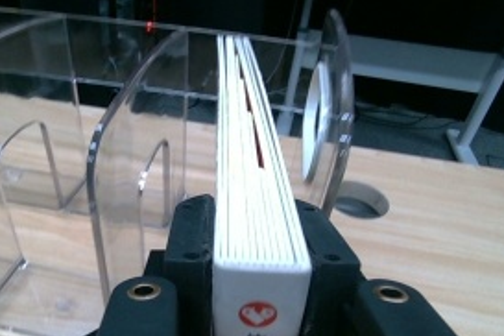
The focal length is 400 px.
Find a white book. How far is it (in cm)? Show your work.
Pixel: (263, 268)
Endpoints: (215, 237), (301, 237)
Span in pixels = 301 - 215 = 86 px
Actual span ≈ 1.7 cm
Distance from the camera = focal length × actual span / span in pixels = 400 × 1.7 / 86 = 7.9 cm
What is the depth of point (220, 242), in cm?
7.7
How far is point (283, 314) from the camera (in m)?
0.078
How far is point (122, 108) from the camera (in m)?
0.151
